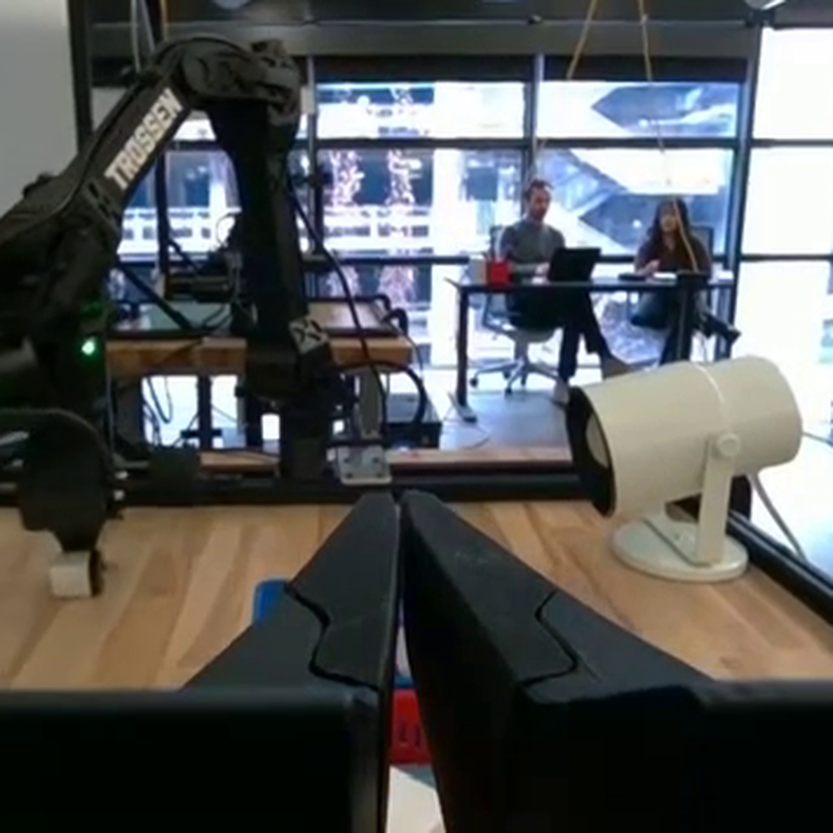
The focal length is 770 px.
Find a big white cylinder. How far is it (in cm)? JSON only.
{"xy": [648, 418], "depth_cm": 56.8}
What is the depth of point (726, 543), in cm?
60.8
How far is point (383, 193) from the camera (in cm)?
425.6
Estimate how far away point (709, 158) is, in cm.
418.5
